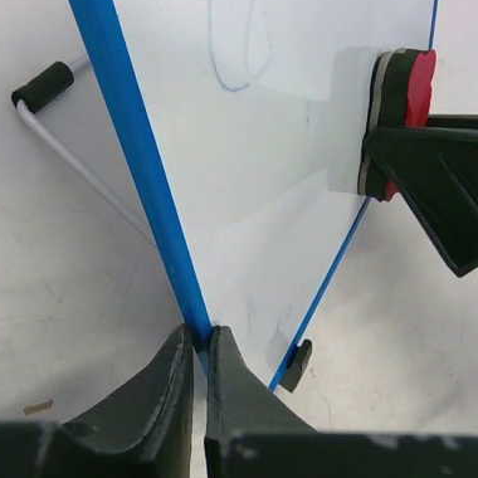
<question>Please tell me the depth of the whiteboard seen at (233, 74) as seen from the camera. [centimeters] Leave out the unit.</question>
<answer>13</answer>
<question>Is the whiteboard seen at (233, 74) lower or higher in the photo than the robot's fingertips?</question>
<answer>higher</answer>
